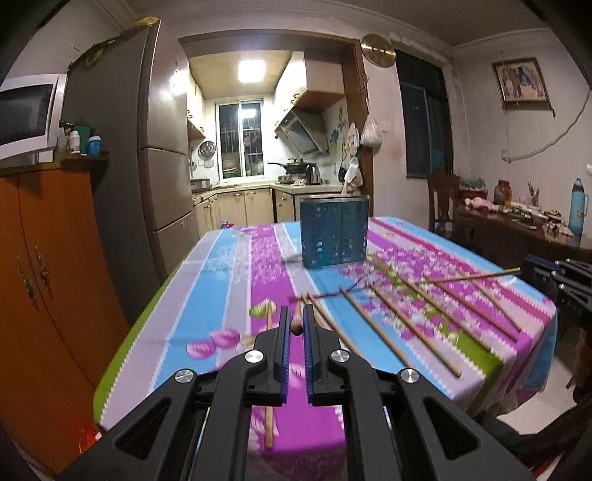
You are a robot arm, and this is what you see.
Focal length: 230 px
Do you think pixel (337, 184) or pixel (265, 132) is closer to the camera?
pixel (337, 184)
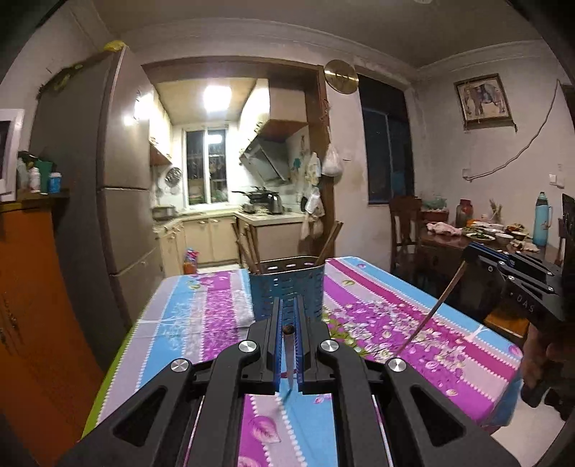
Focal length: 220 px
Do you think pixel (348, 103) or pixel (159, 139) is closer to the camera?
pixel (348, 103)
